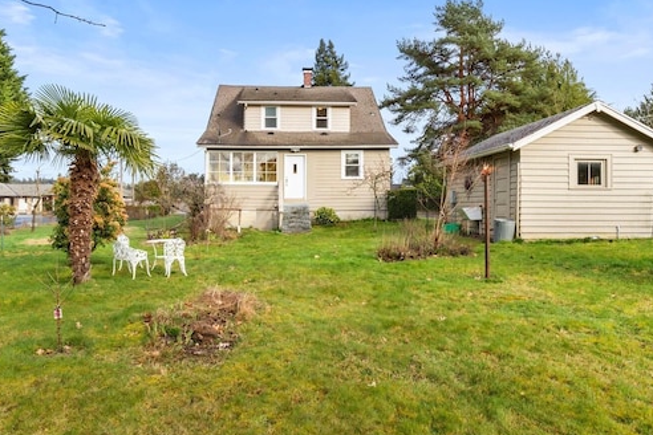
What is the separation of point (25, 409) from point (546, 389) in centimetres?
454

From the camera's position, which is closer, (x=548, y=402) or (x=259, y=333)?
(x=548, y=402)

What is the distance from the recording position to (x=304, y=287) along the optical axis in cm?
761

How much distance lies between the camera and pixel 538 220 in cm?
1329

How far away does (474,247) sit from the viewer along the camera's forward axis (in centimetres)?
1206

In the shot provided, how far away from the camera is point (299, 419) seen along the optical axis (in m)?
3.45

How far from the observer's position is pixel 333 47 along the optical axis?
44.3m

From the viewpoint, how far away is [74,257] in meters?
7.74

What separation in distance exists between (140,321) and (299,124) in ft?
50.9

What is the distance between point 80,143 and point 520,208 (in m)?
12.0

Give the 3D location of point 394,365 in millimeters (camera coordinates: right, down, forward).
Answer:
(690, 1512, 4431)

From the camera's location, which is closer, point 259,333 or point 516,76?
point 259,333

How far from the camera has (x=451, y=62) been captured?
26540mm

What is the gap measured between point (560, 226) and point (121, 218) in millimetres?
12767

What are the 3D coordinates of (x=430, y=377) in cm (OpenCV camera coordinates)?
(99, 153, 418)

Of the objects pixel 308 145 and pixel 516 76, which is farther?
pixel 516 76

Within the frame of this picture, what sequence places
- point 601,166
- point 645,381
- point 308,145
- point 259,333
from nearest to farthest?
point 645,381 → point 259,333 → point 601,166 → point 308,145

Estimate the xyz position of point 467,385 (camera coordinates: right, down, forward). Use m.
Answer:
(1.29, 1.53, 4.01)

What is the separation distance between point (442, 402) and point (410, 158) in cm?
2549

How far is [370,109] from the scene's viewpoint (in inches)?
853

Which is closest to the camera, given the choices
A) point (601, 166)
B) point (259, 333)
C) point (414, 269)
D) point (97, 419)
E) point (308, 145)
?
point (97, 419)

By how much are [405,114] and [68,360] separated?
25.5 m

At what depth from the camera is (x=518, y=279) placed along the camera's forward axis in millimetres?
8203
